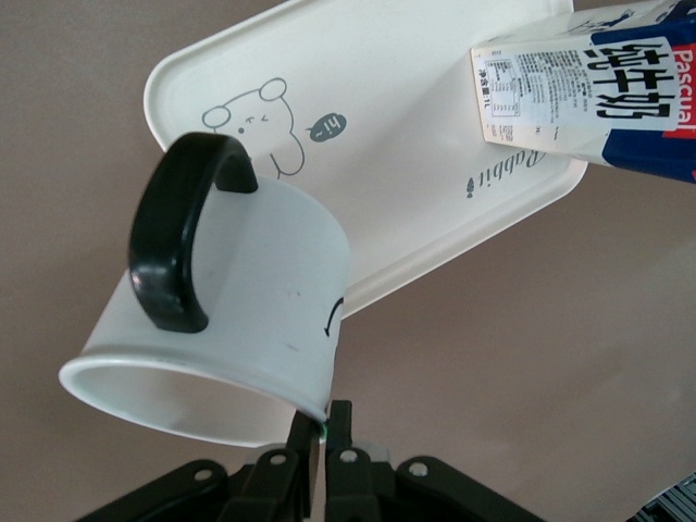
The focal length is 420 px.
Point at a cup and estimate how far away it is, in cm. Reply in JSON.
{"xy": [211, 343], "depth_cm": 11.7}
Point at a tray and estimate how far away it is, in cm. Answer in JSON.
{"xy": [346, 97], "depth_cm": 29.0}
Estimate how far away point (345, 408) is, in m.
0.15
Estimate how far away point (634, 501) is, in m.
0.65
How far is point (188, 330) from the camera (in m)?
0.11
